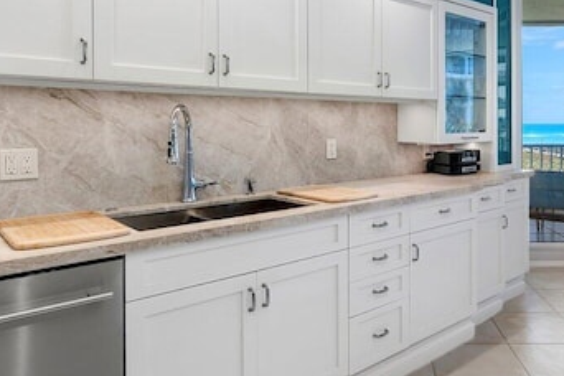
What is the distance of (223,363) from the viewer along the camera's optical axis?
1985mm

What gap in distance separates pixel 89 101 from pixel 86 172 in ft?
0.96

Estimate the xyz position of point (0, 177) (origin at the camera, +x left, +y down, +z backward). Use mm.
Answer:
(1010, -53, -2089)

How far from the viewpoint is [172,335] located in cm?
185

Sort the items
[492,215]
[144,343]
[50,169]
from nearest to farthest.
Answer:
[144,343]
[50,169]
[492,215]

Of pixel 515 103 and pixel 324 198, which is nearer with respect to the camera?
pixel 324 198

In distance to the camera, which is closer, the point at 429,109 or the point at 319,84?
the point at 319,84

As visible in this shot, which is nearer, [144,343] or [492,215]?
[144,343]

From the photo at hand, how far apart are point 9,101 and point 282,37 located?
1.14 m

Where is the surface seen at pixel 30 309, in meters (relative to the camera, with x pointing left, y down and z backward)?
(0.67, 0.32, -1.58)

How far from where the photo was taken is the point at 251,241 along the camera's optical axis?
2004 millimetres

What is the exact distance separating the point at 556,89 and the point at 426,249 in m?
2.70

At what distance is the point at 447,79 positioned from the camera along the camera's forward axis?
336 centimetres

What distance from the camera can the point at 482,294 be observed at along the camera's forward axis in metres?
3.26

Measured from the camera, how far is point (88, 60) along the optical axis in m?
1.94

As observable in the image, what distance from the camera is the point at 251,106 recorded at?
8.95 feet

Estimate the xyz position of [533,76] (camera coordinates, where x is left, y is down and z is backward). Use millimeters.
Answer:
(-2306, -1014, -4365)

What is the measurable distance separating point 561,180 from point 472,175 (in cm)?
144

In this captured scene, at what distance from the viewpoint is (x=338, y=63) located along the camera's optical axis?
2.71 m

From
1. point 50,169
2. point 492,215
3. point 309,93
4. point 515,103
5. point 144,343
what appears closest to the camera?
point 144,343

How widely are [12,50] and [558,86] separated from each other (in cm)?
428

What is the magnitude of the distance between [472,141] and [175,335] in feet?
8.37

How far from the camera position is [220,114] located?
2.62m
